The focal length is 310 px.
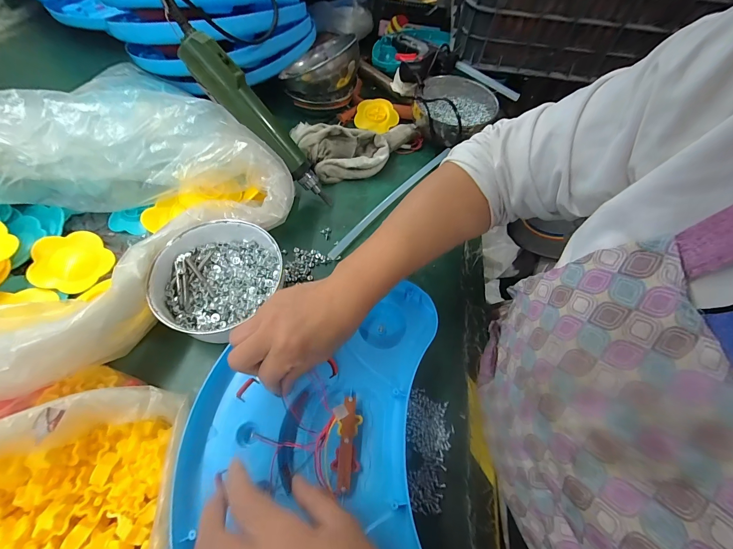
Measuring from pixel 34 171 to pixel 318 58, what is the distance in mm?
446

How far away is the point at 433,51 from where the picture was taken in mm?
544

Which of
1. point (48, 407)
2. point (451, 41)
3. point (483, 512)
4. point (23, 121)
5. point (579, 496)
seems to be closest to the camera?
point (579, 496)

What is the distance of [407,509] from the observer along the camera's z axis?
259mm

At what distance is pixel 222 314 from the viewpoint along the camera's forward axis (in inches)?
14.29

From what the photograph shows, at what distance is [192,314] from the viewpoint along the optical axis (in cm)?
35.7

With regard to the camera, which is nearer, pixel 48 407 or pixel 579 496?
pixel 579 496

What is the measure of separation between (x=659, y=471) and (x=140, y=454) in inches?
14.57

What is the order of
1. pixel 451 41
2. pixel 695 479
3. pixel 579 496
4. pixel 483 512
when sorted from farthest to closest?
pixel 451 41, pixel 483 512, pixel 579 496, pixel 695 479

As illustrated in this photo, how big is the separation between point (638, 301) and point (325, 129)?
0.45m

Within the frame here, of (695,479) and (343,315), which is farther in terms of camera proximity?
(343,315)

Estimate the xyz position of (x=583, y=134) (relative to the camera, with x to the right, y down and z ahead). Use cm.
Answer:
(16.5, -10.6, 23.6)

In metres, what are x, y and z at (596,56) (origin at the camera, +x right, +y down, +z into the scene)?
(0.383, -0.363, 0.518)

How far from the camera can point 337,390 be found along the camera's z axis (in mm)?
314

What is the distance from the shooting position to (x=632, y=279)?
0.19 meters

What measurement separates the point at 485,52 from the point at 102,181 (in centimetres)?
62.4

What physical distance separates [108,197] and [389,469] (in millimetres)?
454

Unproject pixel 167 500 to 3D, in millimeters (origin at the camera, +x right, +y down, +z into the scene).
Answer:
(-161, 183, 250)

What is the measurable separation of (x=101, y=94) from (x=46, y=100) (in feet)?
0.19

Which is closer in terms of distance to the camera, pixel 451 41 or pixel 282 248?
pixel 282 248

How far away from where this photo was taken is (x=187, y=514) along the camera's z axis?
0.25 meters

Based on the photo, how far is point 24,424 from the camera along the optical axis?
225 millimetres

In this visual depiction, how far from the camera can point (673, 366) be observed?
0.544ft
